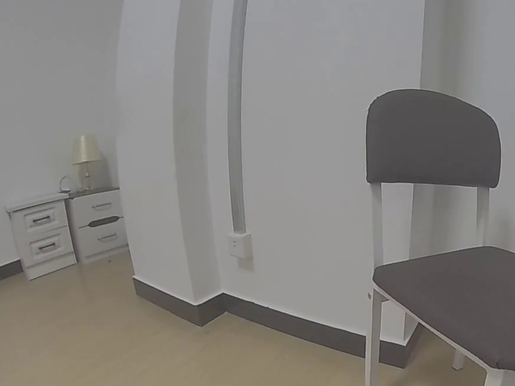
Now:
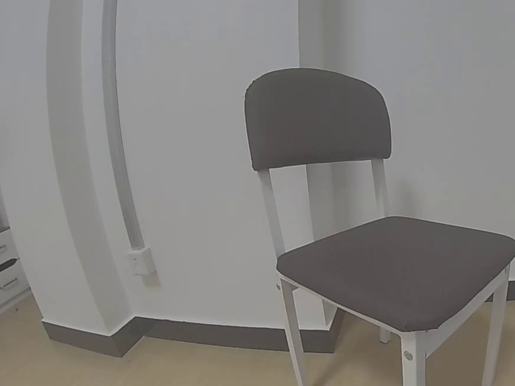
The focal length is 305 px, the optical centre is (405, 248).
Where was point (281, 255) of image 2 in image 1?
[378, 266]
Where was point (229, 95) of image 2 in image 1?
[348, 107]
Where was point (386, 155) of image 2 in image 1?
[494, 184]
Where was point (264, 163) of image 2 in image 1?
[378, 177]
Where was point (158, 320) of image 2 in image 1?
[244, 300]
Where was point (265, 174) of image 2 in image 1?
[376, 187]
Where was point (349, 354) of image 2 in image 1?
[419, 373]
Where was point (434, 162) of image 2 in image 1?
out of view
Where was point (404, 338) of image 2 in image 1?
[491, 374]
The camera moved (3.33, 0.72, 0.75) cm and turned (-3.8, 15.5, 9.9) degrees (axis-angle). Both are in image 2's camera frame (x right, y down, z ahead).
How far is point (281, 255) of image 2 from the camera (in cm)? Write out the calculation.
In image 1: (378, 266)
Lens distortion: too large to triangulate
Depth ≈ 58.9 cm
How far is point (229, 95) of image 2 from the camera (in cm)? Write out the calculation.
In image 1: (348, 107)
Lens distortion: too large to triangulate
Depth ≈ 66.8 cm
